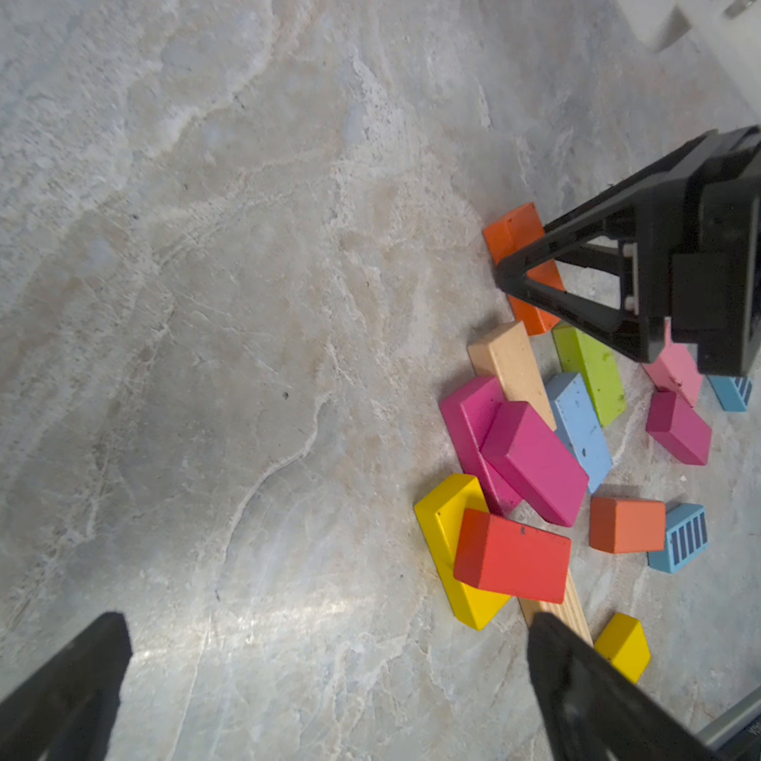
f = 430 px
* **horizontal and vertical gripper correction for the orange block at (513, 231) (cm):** right 9, up 6
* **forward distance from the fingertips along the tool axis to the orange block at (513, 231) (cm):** 17
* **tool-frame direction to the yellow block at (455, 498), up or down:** down
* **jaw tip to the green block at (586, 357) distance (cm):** 22
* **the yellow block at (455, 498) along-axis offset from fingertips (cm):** 9
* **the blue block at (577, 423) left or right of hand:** right
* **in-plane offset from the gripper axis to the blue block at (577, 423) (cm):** right 14, down 4
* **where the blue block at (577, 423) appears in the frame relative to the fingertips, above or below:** above
